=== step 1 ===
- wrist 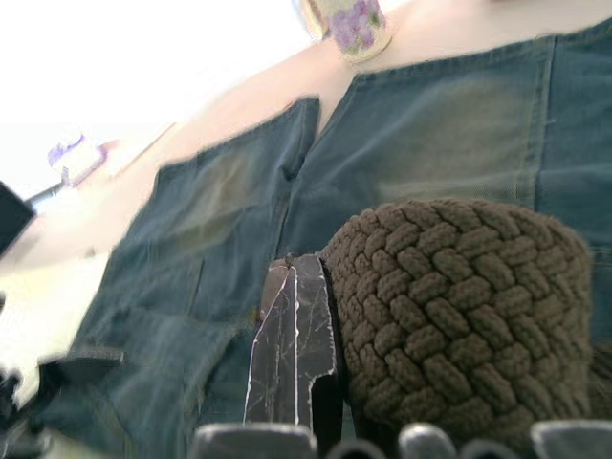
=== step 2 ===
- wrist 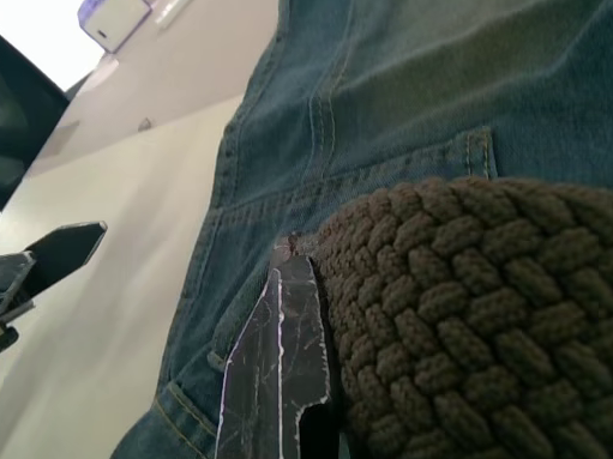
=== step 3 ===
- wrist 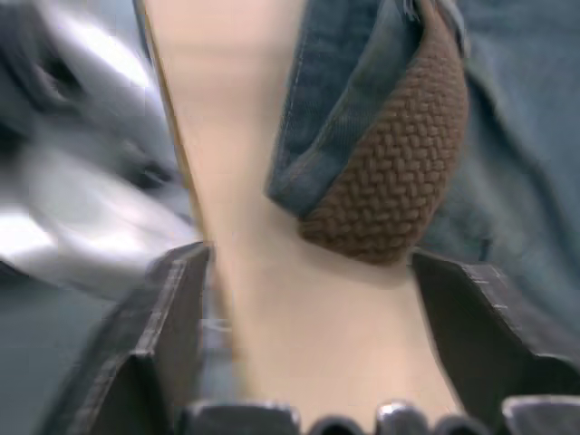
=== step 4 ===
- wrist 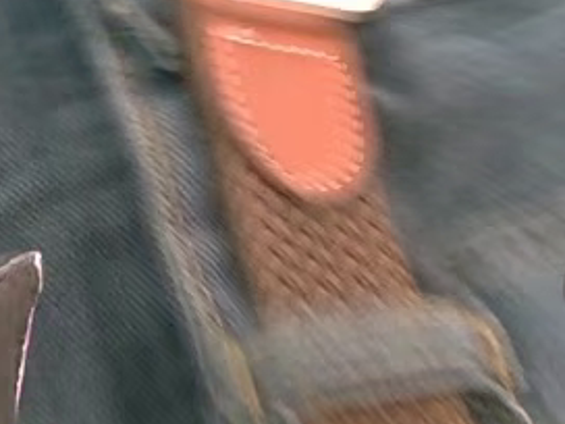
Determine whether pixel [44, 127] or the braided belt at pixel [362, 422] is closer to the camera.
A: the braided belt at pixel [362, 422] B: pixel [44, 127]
A: the braided belt at pixel [362, 422]
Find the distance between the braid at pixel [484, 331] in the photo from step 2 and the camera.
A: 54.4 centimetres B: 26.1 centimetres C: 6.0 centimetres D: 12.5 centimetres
C: 6.0 centimetres
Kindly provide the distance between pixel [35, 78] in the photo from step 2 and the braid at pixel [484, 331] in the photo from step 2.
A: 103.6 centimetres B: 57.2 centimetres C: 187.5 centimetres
A: 103.6 centimetres
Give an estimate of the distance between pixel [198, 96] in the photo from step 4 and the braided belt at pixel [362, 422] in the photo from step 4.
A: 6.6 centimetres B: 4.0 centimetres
A: 6.6 centimetres
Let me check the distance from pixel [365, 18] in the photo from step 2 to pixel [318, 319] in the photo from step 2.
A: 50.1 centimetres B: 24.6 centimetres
B: 24.6 centimetres
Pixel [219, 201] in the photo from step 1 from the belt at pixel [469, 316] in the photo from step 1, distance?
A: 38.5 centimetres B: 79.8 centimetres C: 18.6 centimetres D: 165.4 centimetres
A: 38.5 centimetres
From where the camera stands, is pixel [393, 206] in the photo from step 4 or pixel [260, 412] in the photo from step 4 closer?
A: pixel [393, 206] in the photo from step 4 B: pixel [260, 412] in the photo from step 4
B: pixel [260, 412] in the photo from step 4
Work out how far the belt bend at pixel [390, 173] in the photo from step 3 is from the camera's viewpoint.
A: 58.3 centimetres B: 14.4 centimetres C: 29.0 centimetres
B: 14.4 centimetres
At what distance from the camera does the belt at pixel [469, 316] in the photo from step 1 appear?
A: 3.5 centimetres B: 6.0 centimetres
B: 6.0 centimetres
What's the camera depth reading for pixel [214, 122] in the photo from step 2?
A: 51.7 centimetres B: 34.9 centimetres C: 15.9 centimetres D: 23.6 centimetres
B: 34.9 centimetres
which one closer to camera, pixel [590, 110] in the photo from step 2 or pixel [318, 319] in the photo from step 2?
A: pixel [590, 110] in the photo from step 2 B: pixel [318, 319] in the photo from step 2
B: pixel [318, 319] in the photo from step 2
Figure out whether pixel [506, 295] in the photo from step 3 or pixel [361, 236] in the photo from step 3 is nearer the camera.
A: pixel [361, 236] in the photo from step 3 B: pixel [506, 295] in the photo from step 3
B: pixel [506, 295] in the photo from step 3
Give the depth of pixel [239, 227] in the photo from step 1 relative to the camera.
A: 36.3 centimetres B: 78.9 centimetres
A: 36.3 centimetres
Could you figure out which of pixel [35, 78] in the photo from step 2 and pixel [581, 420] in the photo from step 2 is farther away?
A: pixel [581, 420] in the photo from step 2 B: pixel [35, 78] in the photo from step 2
B: pixel [35, 78] in the photo from step 2
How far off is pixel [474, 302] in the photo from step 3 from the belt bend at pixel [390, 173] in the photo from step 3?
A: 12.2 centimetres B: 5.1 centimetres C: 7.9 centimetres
C: 7.9 centimetres
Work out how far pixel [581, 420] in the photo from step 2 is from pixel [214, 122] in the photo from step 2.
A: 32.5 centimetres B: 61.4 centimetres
A: 32.5 centimetres
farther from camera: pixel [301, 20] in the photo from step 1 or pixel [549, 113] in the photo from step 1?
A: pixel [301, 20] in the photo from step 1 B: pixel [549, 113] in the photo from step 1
A: pixel [301, 20] in the photo from step 1
